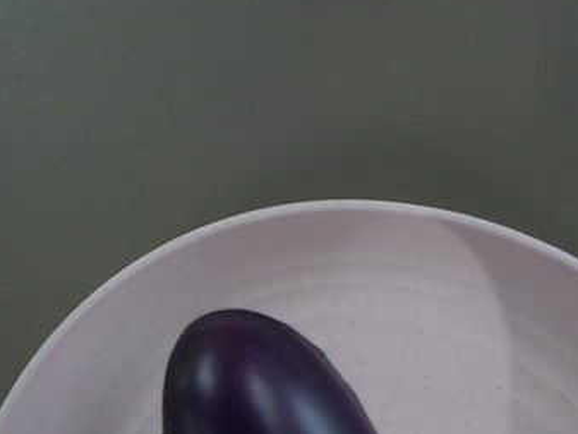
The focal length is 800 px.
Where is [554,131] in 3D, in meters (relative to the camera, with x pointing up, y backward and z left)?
(0.025, -0.237, -0.078)

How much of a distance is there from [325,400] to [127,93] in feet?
0.468

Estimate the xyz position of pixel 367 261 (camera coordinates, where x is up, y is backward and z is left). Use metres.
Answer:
(-0.013, -0.234, -0.023)

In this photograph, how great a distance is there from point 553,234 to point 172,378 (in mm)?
123

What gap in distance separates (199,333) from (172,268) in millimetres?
61

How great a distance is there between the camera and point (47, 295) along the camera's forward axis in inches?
10.50

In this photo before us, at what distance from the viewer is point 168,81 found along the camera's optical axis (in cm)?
26.4

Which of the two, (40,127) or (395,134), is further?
(40,127)

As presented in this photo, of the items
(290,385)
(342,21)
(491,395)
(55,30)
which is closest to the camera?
(290,385)

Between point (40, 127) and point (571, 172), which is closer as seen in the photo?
point (571, 172)

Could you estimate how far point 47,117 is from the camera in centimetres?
27.3

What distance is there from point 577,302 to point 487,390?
3.5 cm

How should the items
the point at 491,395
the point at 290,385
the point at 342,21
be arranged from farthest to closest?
the point at 342,21
the point at 491,395
the point at 290,385

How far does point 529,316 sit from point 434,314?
26mm

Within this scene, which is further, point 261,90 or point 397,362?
point 261,90

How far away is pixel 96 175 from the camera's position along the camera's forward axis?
0.267 meters

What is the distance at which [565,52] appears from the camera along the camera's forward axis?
9.39 inches

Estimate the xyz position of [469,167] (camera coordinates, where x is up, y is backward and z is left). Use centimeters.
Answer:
(1.5, -24.2, -5.4)

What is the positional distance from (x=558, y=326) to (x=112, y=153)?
0.148 meters

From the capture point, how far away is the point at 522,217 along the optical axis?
0.780 feet

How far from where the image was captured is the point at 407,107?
247 millimetres

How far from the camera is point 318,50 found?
254 millimetres

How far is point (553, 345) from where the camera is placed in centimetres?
22.6
